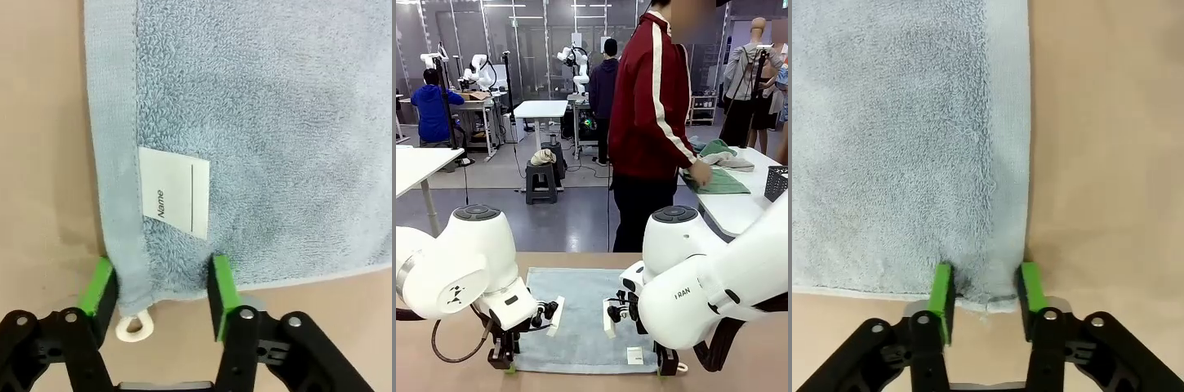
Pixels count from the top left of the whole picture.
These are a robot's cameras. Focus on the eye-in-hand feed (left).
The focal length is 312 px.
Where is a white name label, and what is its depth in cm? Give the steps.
Position in the image: (174, 191)
Opposite edges: (141, 193), (208, 193)
Span in the image = 208 - 141 = 67 px
True span ≈ 2.8 cm
Depth = focal length × true span / span in the image = 312 × 2.8 / 67 = 13.0 cm
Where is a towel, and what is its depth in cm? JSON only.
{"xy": [289, 111], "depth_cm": 12.1}
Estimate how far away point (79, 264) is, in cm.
14.9
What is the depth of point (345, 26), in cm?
10.4
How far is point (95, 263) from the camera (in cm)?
14.9
